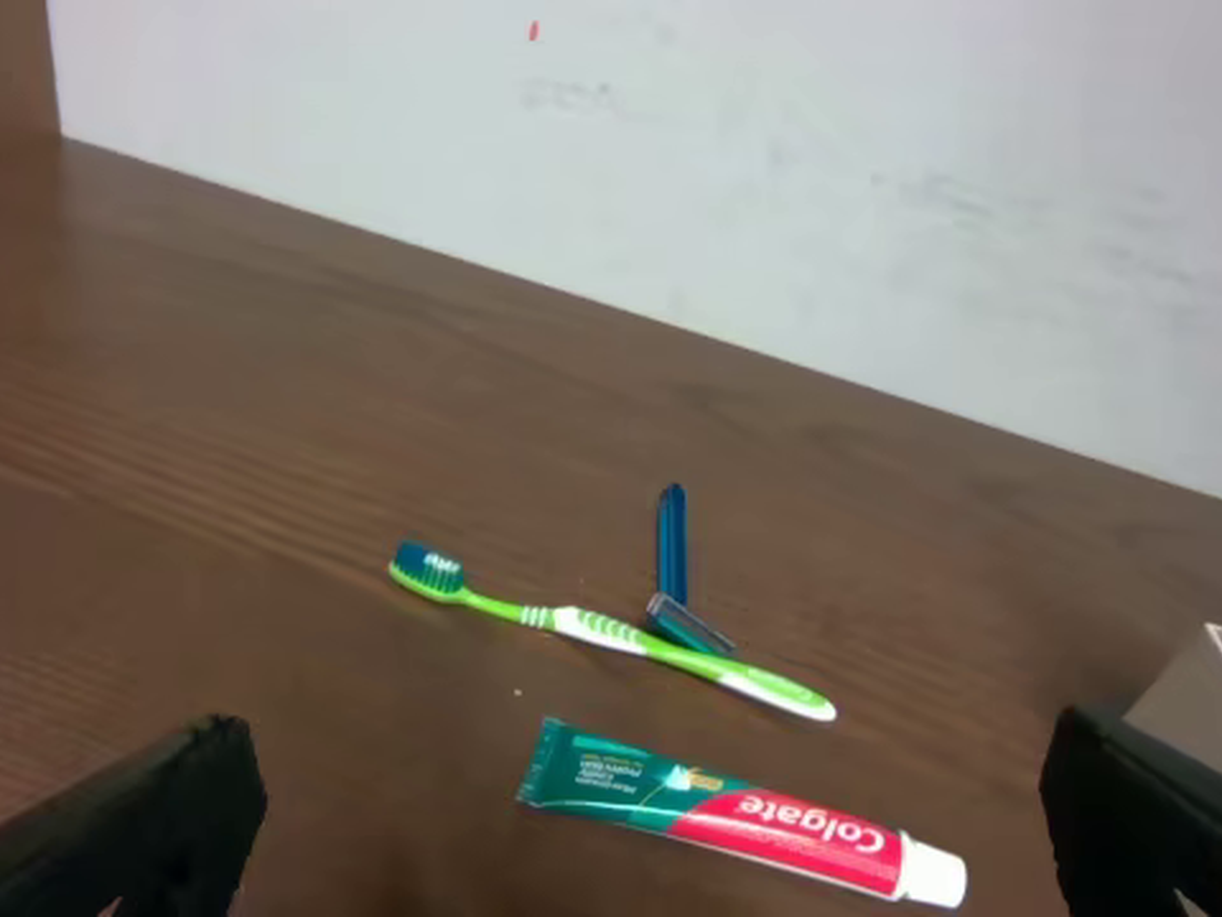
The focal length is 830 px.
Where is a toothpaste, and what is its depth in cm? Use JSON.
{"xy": [594, 778], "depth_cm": 26.8}
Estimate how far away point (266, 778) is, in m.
0.252
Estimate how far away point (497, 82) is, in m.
0.557
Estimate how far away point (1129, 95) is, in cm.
49.0
